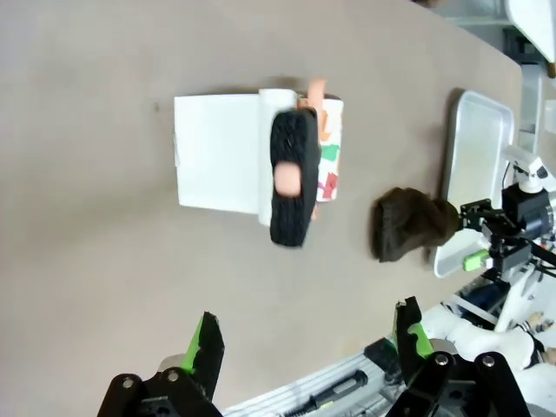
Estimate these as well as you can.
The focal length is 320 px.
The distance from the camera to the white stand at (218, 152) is 263 millimetres.
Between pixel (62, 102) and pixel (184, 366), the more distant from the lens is pixel (62, 102).
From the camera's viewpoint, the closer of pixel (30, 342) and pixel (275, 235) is pixel (275, 235).
